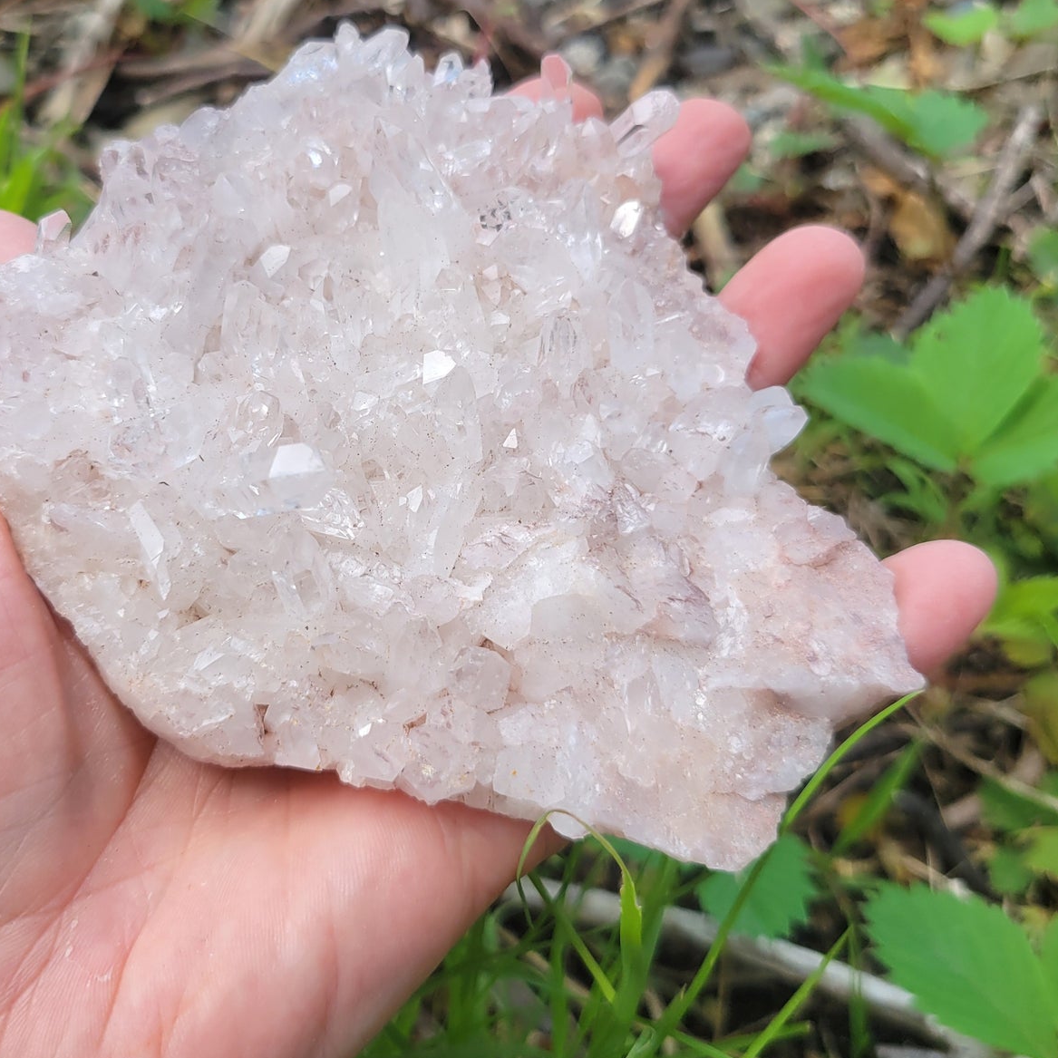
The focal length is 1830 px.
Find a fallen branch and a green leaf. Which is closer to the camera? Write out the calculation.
Fallen branch: at (765, 961), depth ~ 43.6 cm
Green leaf: at (898, 110), depth ~ 52.0 cm
Compare the depths: 43.6 < 52.0
Answer: fallen branch
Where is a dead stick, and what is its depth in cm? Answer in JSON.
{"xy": [980, 217], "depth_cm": 54.8}
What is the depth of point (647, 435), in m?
0.396
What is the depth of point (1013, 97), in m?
0.586
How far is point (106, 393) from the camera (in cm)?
39.4
